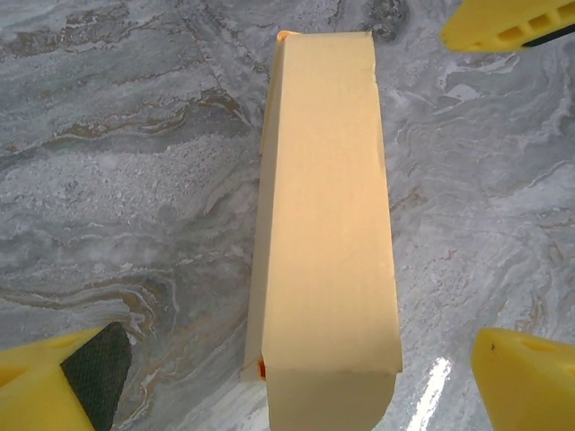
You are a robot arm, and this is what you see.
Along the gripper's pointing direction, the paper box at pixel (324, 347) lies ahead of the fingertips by 1cm.
